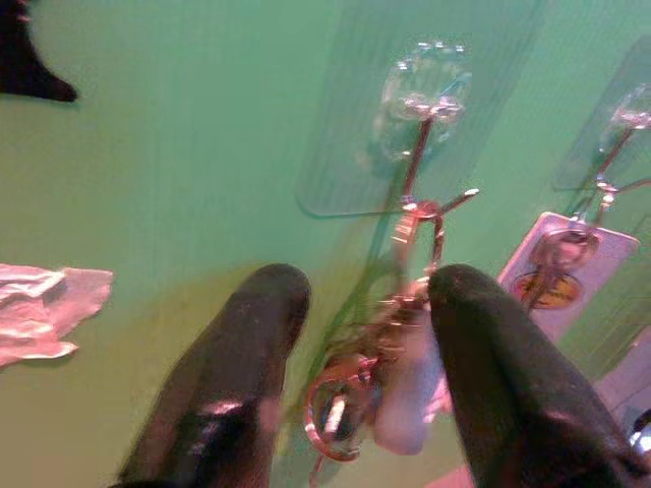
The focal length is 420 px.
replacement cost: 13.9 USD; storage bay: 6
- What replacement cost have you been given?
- The replacement cost I was given is 13.9 USD.
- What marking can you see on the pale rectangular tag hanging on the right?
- A yellow oval with red
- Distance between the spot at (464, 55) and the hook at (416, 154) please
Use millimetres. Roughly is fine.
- 27mm.
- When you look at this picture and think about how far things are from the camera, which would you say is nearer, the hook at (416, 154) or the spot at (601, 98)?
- The hook at (416, 154).
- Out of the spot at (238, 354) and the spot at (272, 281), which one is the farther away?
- The spot at (272, 281).
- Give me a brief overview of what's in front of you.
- A green surface fills the background, with clear stick-on hooks mounted on it. A bunch of metal rings and small items hangs from the middle one, between my two dark gripper fingers, and a pale rectangular tag hangs from another on the right. A crumpled, pinkish-white scrap is at the left edge.
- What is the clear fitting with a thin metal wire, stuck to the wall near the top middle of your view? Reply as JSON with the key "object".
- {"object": "adhesive wall hook"}
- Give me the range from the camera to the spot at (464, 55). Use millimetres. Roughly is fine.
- 103mm.
